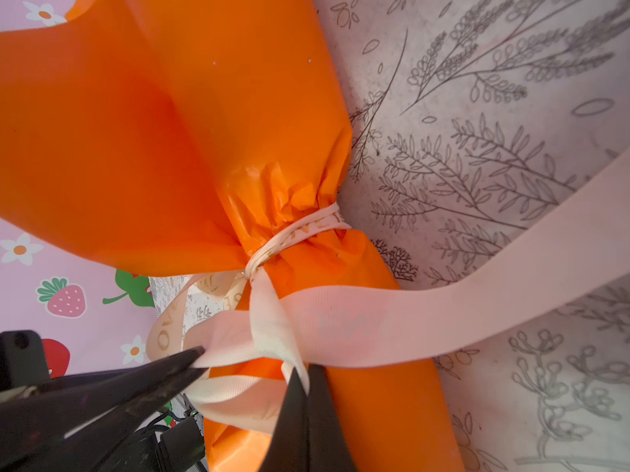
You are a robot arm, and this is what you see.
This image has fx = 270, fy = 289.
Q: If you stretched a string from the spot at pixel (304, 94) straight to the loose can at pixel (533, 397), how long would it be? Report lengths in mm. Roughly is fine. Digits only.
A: loose can not found
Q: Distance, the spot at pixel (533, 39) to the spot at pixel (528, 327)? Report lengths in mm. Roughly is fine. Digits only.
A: 91
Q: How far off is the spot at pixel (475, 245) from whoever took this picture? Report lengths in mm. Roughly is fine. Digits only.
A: 107
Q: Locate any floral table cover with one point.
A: (508, 122)
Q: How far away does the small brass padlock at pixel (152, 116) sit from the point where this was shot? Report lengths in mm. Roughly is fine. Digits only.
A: not in this picture
